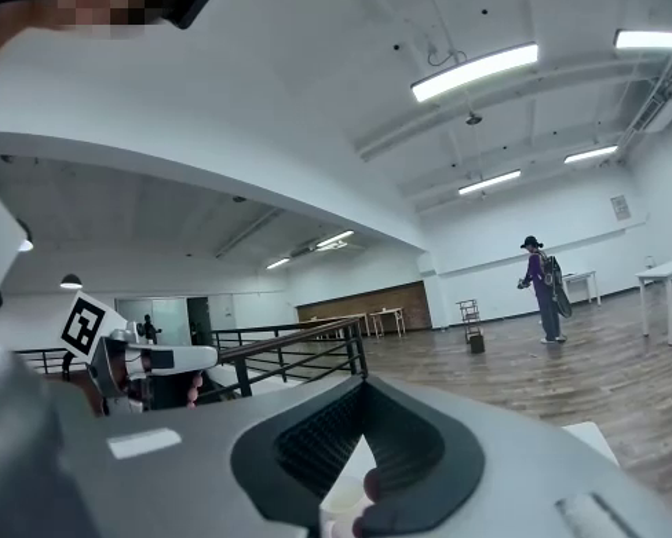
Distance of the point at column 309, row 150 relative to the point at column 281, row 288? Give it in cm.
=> 507.6 cm
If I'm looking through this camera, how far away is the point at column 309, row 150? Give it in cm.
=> 216.1 cm
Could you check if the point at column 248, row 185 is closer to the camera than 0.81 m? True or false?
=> false
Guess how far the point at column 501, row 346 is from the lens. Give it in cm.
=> 251.0 cm
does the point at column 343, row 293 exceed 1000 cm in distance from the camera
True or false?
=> false
